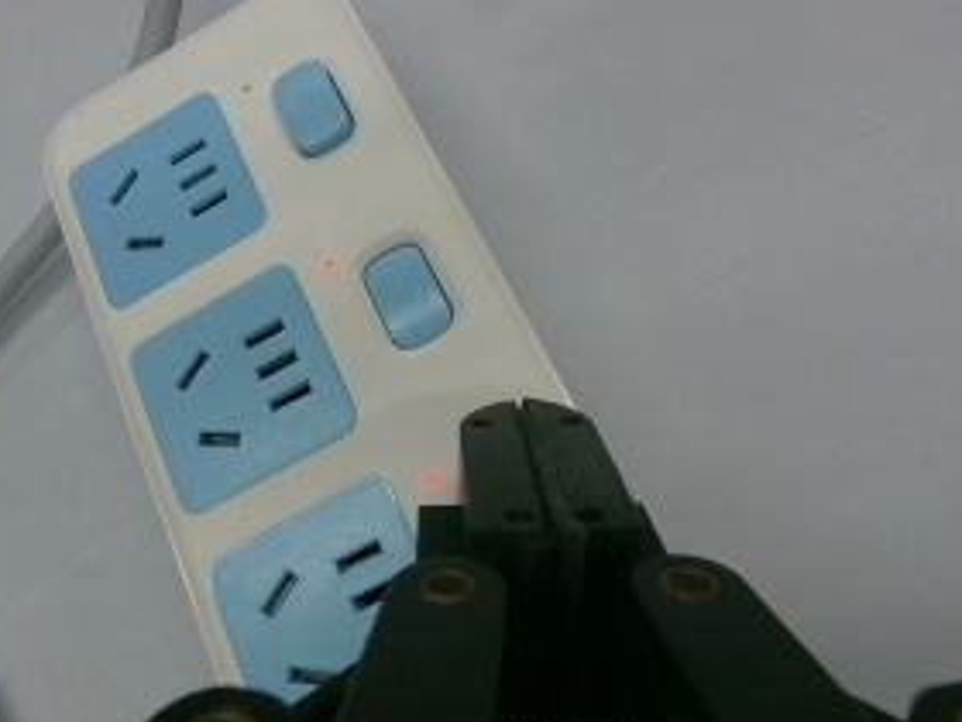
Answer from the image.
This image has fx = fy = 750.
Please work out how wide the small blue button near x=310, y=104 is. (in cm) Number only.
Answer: 1.2
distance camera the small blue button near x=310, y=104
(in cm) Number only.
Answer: 13.7
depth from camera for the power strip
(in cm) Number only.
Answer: 12.8
